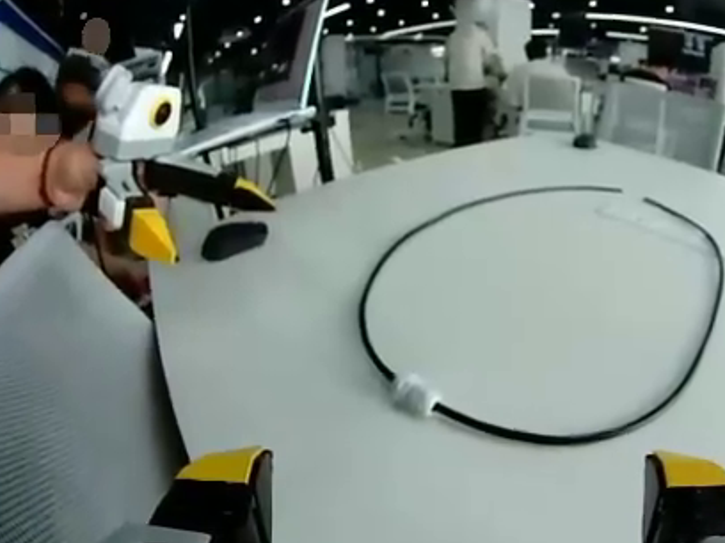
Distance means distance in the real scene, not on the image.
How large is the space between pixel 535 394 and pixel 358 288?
207mm

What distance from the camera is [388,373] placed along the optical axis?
0.871 ft

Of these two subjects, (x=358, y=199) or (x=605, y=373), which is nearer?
(x=605, y=373)

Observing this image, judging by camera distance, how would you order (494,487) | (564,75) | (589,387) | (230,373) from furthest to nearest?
(564,75), (230,373), (589,387), (494,487)

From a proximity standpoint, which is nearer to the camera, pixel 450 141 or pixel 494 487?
pixel 494 487

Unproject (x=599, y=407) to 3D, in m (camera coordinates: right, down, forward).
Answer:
(0.155, 0.093, 0.205)

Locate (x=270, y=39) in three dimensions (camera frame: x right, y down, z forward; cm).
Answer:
(-26.2, -57.7, 81.2)

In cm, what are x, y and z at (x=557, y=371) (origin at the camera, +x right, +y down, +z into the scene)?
(13.9, 7.5, 24.2)

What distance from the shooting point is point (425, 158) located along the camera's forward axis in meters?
0.811

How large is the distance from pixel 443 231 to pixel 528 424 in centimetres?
30.4

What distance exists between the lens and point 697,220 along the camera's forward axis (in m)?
0.419

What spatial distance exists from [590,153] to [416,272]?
2.375 ft

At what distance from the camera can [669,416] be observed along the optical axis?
0.179 metres

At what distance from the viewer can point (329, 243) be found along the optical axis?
0.481m

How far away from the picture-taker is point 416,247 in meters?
0.440

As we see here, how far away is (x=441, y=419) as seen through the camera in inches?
8.99

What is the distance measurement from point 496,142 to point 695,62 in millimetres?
2725

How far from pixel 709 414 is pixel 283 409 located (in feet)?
1.015

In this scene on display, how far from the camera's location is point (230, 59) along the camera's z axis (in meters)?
4.443

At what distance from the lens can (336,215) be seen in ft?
1.862

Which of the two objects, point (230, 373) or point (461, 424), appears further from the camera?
point (230, 373)

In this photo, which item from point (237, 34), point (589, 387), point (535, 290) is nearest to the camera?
point (589, 387)

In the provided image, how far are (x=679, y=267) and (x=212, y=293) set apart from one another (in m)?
0.546
